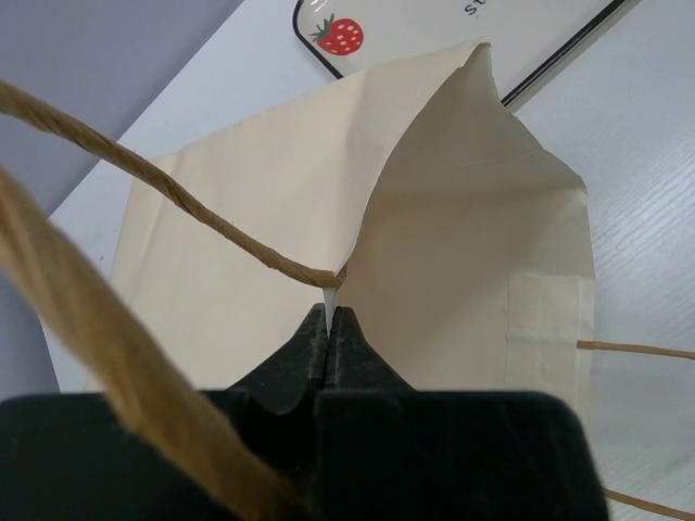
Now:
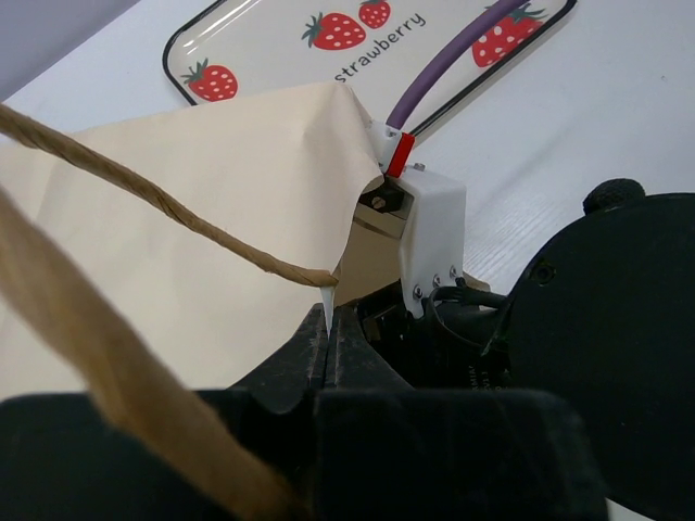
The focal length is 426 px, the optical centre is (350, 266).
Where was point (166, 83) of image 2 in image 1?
[297, 43]
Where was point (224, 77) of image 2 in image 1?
[350, 29]
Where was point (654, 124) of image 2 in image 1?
out of view
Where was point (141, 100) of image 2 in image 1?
[276, 64]
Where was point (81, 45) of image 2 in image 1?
[225, 23]
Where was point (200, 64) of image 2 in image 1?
[327, 21]
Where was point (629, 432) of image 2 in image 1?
moved
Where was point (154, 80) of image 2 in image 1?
[287, 43]
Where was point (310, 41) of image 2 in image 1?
out of view
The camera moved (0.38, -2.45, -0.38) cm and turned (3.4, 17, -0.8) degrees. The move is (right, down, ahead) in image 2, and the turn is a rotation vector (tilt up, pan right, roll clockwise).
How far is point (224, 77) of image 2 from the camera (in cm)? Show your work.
In image 1: (350, 29)
Lens distortion: small
Without the rotation = (350, 29) rotated by (-3.4, -17, 0.8) degrees = (225, 51)
Disparity in y = 51 − 77 = -26 px
Pixels from centre = 51 − 266 = -215 px
Depth = (focal length × move down − pixels from centre × move ahead) / disparity = (426 × (-2.45) − (-215) × (-0.38)) / (-26) = (-1043.7 − 81.7) / (-26) = -1125.4 / (-26) = 43.3 cm
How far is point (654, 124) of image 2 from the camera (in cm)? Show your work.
In image 1: out of view, so can't triangulate
Depth ≈ 35.6 cm
